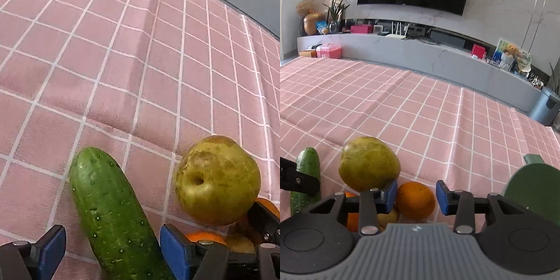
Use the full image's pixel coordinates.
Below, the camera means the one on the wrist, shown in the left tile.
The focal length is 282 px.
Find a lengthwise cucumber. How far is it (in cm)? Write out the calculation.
Position in the image: (111, 213)
Opposite edges: (91, 245), (146, 217)
Apparent size = sqrt((146 - 91)^2 + (245 - 217)^2) = 62 px
Physical size ≈ 3.6 cm
Depth = focal length * physical size / apparent size = 282 * 3.6 / 62 = 16.4 cm
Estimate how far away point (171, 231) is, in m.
0.13
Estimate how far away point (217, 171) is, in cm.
16.7
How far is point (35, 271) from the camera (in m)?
0.09
